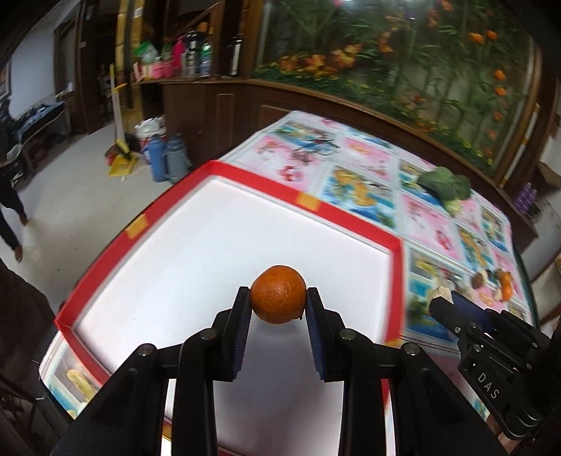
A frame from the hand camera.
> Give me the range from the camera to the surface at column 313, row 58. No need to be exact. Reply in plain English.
The z-distance from the camera to the surface at column 313, row 58 is 0.88 m.
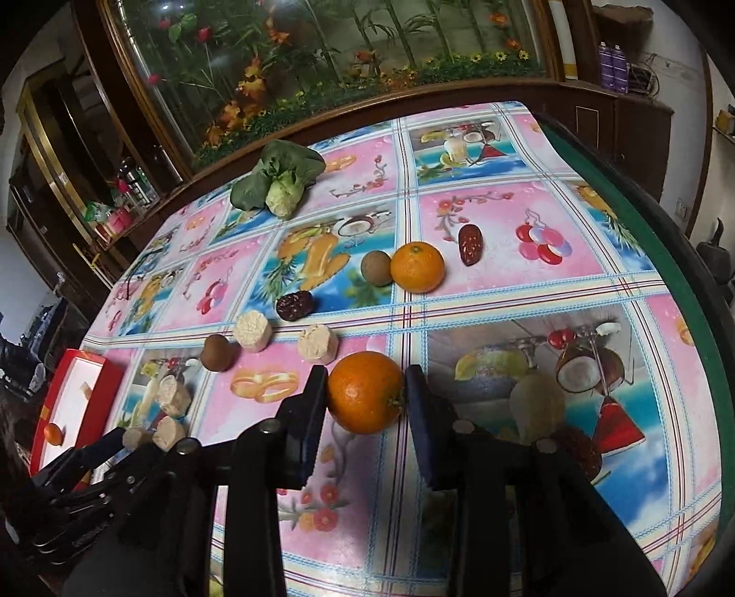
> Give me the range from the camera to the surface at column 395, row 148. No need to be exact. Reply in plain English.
The z-distance from the camera to the surface at column 395, row 148 is 0.31 m.
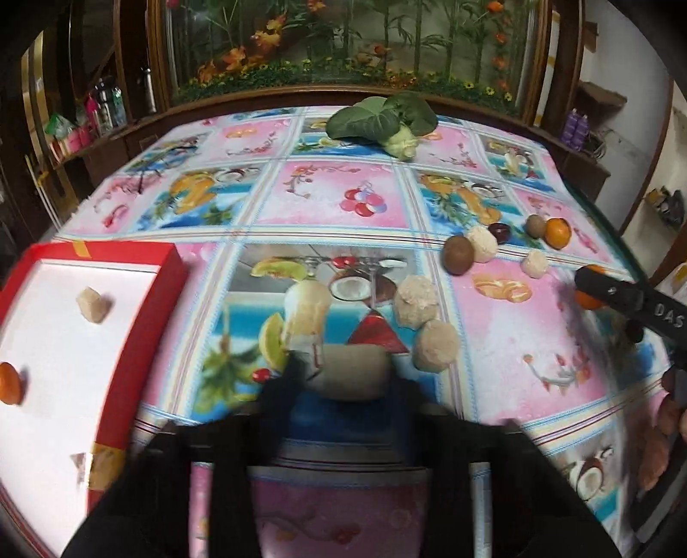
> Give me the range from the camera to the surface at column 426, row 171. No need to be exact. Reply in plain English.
The z-distance from the camera to the surface at column 426, row 171 is 0.27 m.
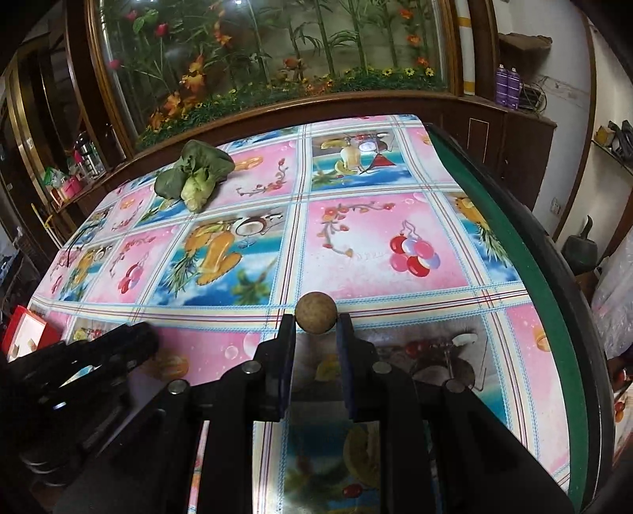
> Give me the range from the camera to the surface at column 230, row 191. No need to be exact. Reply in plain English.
The z-distance from the camera to the surface at column 230, row 191 is 0.30 m.
